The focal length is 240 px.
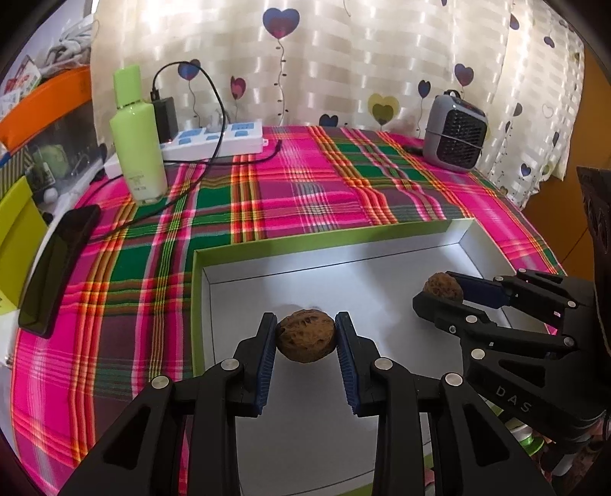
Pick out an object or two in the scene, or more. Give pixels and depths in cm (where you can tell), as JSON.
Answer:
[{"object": "green box", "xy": [196, 290], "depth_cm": 11.9}, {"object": "black phone", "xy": [57, 263]}, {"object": "charger", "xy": [166, 119], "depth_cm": 24.1}, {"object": "plaid cloth", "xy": [305, 190], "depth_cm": 24.0}, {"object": "grey heater", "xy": [456, 132], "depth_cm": 28.2}, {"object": "brown walnut", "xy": [307, 335], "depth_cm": 10.4}]

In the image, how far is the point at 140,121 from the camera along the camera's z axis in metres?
0.151

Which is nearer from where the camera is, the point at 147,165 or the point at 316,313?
the point at 316,313

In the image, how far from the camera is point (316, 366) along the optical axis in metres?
0.128

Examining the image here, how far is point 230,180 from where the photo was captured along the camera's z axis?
0.803 feet

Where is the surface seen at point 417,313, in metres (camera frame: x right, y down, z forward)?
(0.078, 0.037, 0.147)

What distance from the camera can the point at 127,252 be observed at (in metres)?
0.169

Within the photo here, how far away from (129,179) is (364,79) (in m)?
0.458

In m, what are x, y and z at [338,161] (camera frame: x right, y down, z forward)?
(0.046, -0.134, 0.300)

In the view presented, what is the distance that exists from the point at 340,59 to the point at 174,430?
519 millimetres

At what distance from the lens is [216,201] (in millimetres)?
219

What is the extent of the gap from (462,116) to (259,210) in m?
0.347

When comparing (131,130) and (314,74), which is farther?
(314,74)

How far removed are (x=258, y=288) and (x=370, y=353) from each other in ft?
0.309

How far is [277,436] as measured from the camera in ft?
0.325

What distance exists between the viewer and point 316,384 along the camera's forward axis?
0.121 m

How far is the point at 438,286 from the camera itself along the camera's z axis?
0.454 ft
